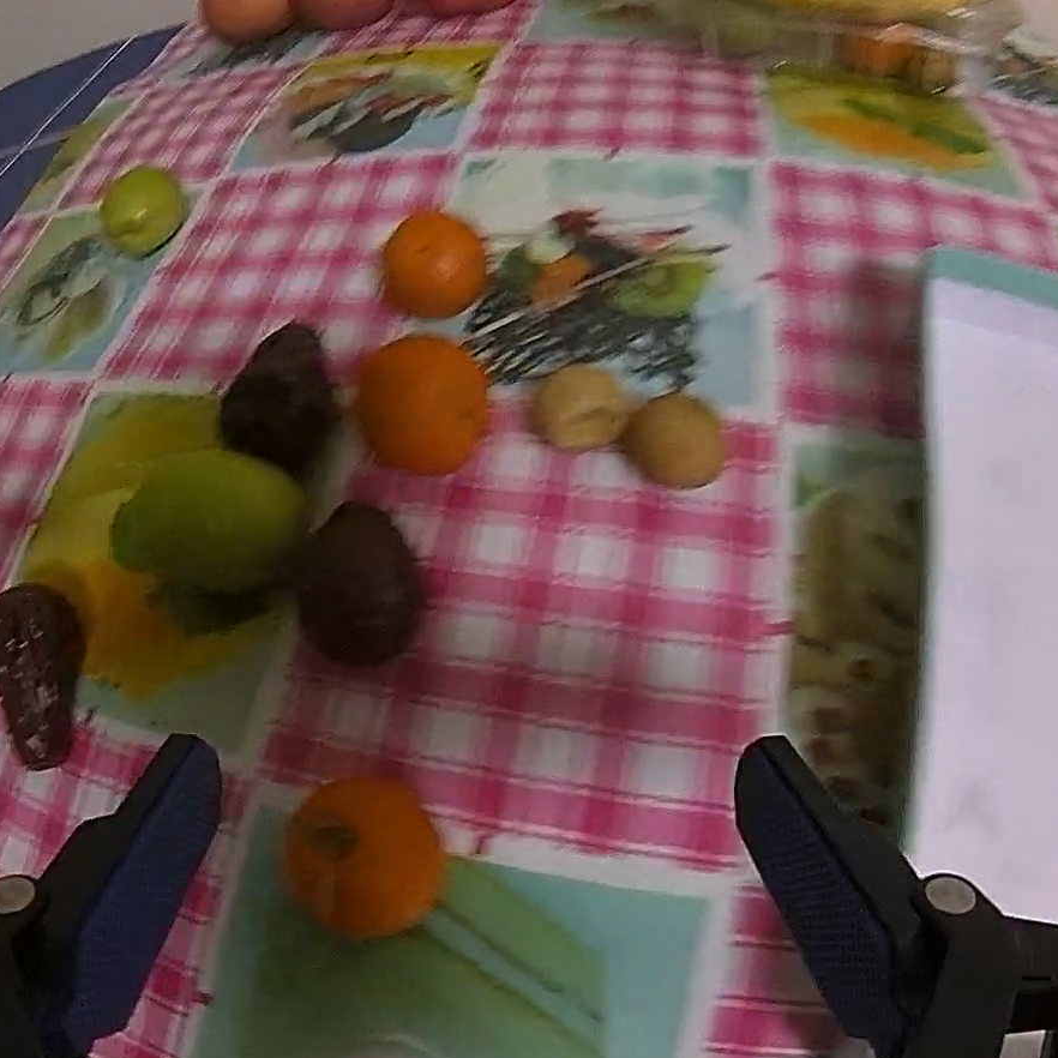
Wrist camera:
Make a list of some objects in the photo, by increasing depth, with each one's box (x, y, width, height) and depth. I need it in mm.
- orange fruit: [284, 776, 162, 163]; 140 mm
- dark brown avocado: [295, 501, 131, 165]; 170 mm
- green mango: [110, 447, 195, 147]; 182 mm
- small beige potato: [621, 392, 107, 97]; 184 mm
- orange fruit: [355, 335, 133, 140]; 187 mm
- small beige potato: [530, 365, 106, 86]; 192 mm
- dark brown avocado: [220, 323, 119, 159]; 200 mm
- orange fruit: [381, 211, 106, 107]; 222 mm
- green lime: [100, 166, 90, 92]; 273 mm

